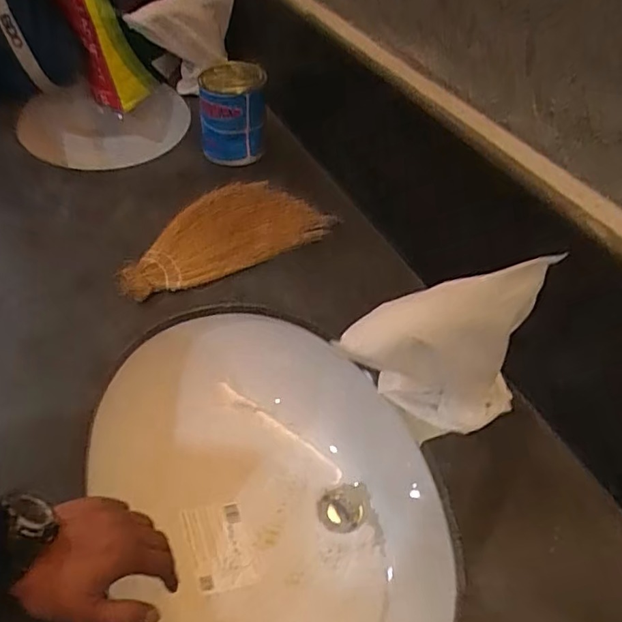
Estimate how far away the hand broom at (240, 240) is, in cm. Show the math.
Edge pixels: (125, 295), (328, 214)
Physical size ≈ 30.5 cm
Apparent size = √((328 − 125)² + (295 − 214)²) = 219 px
Focal length ≈ 540 px
Depth = focal length × physical size ÷ apparent size = 540 × 30.5 ÷ 219 = 75.2 cm
